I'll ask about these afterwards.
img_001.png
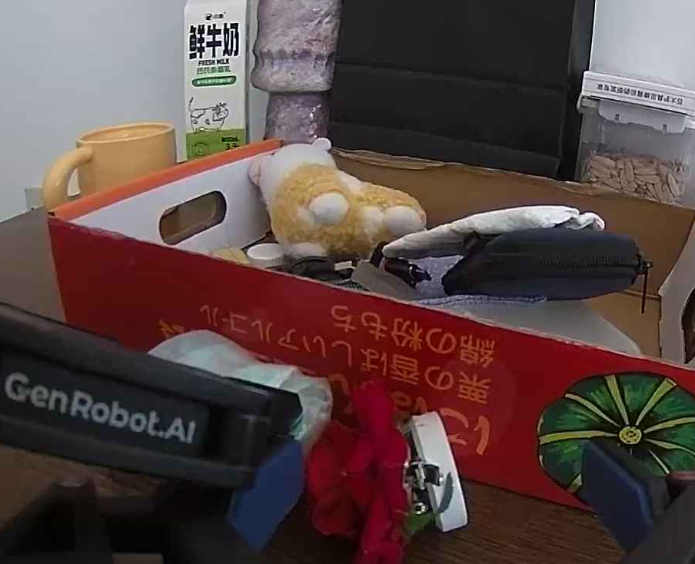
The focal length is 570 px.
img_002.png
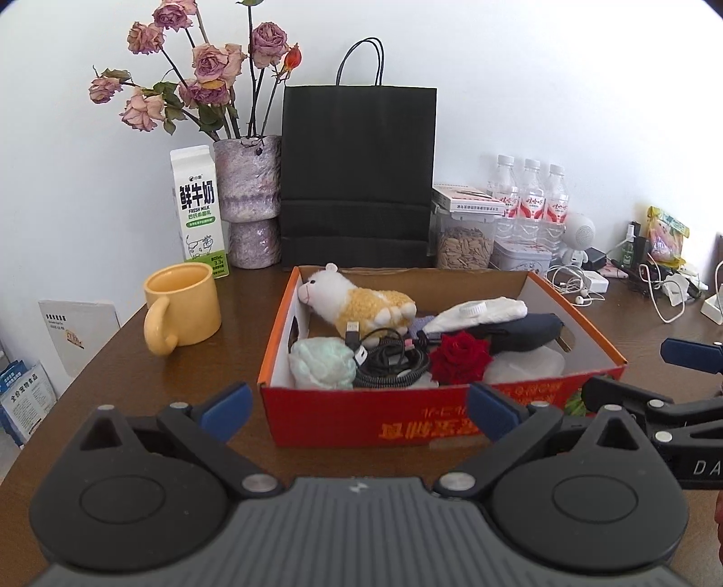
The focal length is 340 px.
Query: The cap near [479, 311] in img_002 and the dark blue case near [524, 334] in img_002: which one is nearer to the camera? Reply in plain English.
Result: That would be the dark blue case.
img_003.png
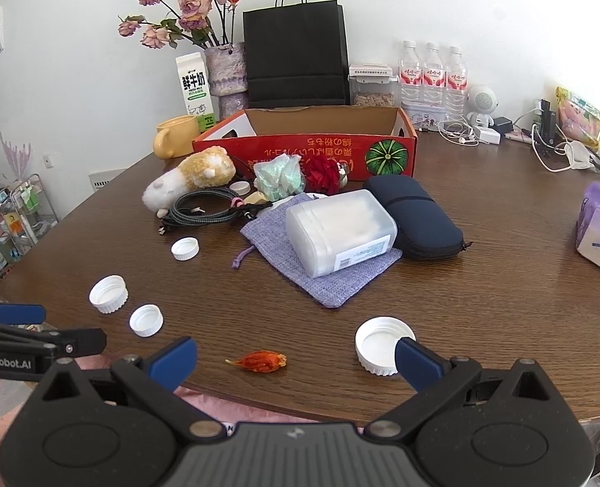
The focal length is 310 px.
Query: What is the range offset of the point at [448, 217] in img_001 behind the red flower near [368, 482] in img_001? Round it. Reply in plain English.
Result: Around 26 cm, I think.
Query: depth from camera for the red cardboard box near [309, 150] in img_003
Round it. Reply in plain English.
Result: That's 41 cm.
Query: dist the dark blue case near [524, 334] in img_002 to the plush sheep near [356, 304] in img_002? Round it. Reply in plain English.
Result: approx 17 cm
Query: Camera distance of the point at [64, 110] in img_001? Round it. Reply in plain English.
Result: Roughly 107 cm.
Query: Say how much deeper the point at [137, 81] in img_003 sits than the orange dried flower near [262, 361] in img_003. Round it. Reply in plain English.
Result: Depth difference is 69 cm.
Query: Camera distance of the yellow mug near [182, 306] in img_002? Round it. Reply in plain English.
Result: I'd estimate 36 cm.
